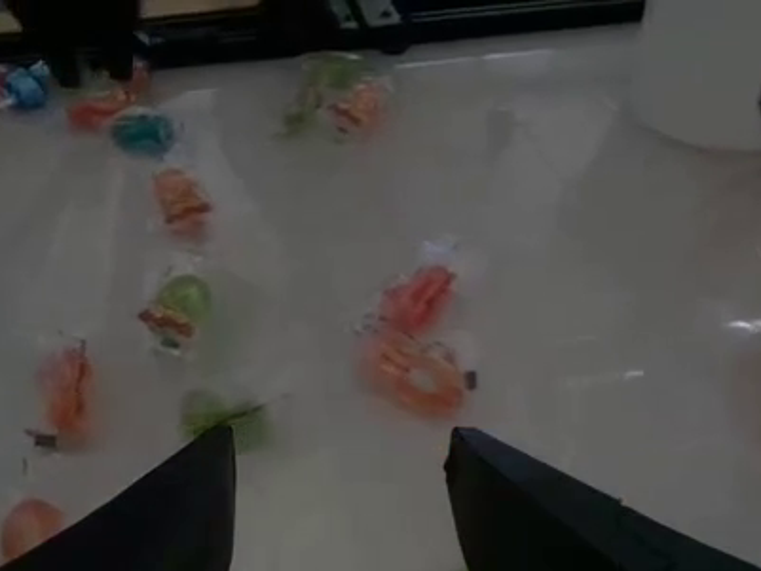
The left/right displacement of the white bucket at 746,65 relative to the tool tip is 0.248m to the right.
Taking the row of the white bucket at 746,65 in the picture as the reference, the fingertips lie below it.
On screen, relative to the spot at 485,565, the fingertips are higher.
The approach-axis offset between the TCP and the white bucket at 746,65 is 0.284m.
